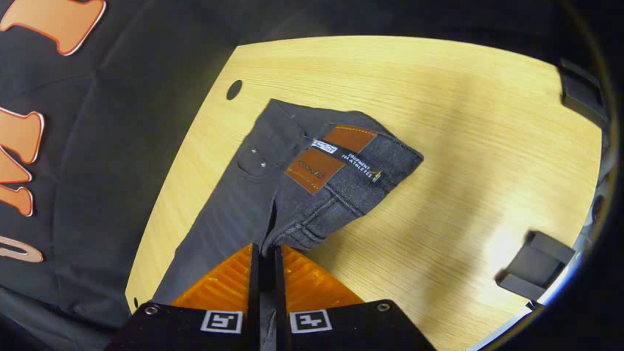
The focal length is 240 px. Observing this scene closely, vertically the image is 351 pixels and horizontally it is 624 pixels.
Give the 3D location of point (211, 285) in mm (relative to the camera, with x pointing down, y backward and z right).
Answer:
(58, -87, -41)

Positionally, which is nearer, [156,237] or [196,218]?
[196,218]

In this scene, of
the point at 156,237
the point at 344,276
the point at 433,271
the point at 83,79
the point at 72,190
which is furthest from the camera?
the point at 156,237

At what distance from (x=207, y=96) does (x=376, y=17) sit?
0.550 metres

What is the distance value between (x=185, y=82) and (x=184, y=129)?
146 mm

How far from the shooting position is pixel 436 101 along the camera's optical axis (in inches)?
8.01

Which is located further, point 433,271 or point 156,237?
point 156,237

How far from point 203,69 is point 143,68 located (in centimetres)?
17.4

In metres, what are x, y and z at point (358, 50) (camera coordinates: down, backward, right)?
(-0.192, -0.282, 0.075)

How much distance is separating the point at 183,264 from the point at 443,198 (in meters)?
0.443

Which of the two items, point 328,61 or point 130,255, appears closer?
point 328,61

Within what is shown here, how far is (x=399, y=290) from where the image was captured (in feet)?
0.584

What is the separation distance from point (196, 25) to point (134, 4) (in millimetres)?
188

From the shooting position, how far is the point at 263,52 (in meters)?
0.449

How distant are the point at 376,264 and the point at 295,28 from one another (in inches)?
27.97

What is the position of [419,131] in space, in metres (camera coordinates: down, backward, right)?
(-0.044, -0.210, 0.107)

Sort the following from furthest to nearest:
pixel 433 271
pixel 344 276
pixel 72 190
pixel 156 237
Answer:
pixel 156 237, pixel 72 190, pixel 344 276, pixel 433 271

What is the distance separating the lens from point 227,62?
554mm

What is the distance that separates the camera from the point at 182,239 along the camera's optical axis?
419mm

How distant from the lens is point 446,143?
191 mm

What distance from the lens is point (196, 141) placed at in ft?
1.677

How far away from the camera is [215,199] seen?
37.4cm

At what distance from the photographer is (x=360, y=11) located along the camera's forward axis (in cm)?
48.6
